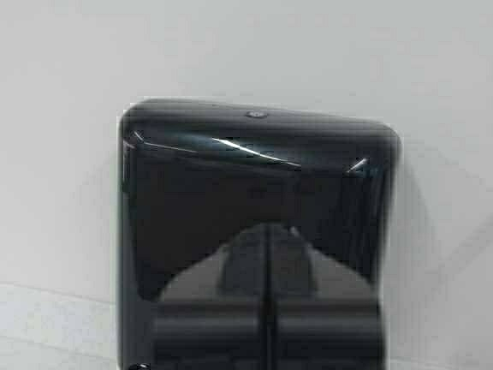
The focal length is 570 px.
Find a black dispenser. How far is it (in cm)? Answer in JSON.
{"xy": [257, 170], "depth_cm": 58.0}
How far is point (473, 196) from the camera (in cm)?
69.5
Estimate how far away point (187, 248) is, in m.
0.612
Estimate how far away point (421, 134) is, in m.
0.686
